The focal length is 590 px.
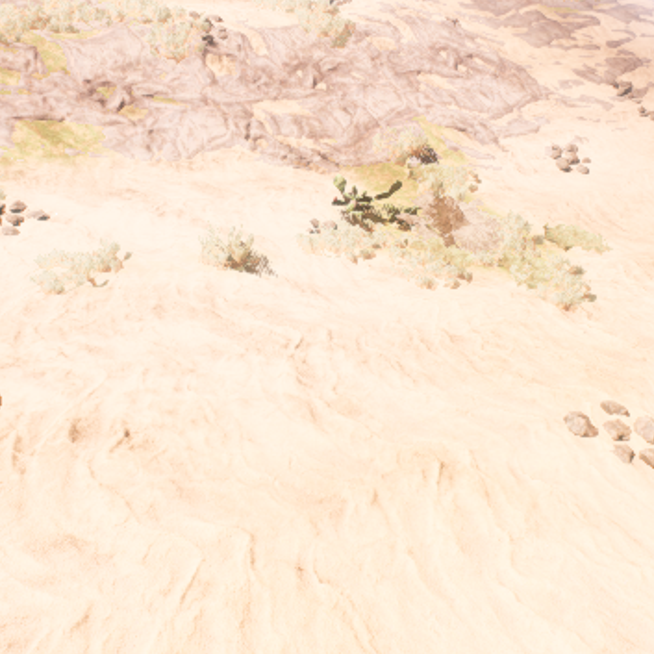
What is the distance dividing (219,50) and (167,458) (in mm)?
7056

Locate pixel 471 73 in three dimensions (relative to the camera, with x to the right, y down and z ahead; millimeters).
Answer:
(2595, -4579, 10221)

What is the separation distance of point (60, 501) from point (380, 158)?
257 inches

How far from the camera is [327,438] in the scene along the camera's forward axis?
3.45m

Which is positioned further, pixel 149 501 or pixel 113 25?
pixel 113 25

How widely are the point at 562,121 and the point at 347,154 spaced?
4.41 metres

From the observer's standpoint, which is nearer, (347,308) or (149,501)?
(149,501)

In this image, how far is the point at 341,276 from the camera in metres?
5.42

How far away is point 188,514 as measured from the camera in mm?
2867

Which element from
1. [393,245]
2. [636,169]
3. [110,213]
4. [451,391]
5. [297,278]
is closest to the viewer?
[451,391]

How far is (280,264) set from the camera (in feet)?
17.9

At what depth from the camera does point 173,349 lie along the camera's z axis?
3.99 meters

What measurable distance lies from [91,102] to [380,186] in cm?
390

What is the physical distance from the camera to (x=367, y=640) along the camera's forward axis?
2492 mm

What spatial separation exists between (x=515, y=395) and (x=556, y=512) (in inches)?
41.9

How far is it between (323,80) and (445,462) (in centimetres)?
706

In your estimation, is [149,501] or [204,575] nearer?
[204,575]

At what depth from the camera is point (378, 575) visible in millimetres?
2745

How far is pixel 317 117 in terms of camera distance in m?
8.25

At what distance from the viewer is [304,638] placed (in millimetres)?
2443

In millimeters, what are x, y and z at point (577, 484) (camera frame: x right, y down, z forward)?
(1345, 819, 3475)

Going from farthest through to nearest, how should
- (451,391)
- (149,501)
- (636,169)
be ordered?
(636,169) → (451,391) → (149,501)

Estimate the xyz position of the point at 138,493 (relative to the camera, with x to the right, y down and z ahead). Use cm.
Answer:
(-90, 76, 290)
